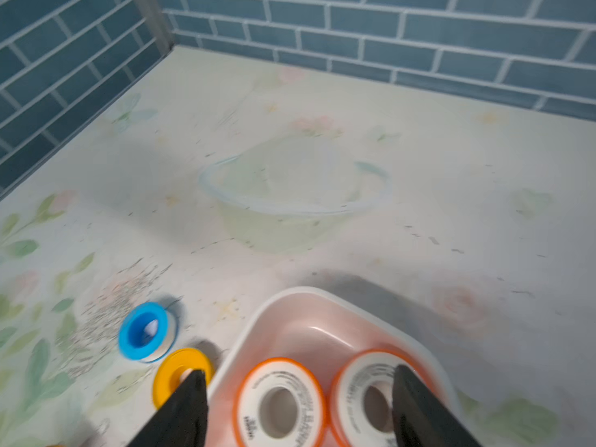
the yellow spool at pixel 187,359 forward separation from the fingertips along the gripper's pointing direction: 0.123 m
L/R of the yellow spool at pixel 187,359 w.r.t. gripper: left
